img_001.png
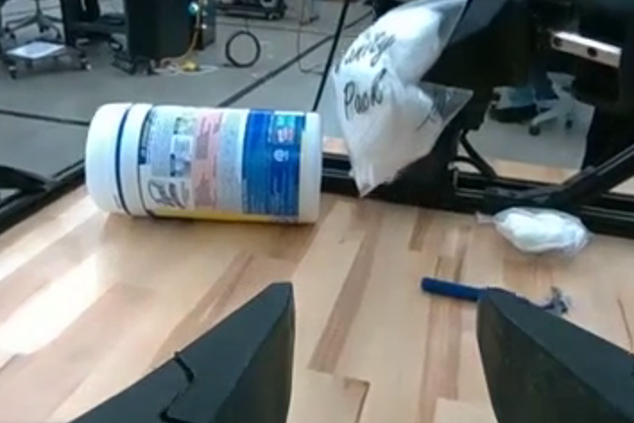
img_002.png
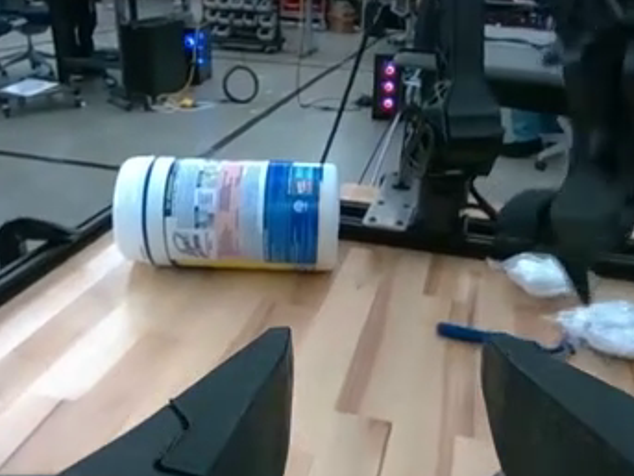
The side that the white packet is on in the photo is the right.
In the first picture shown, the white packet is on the right.
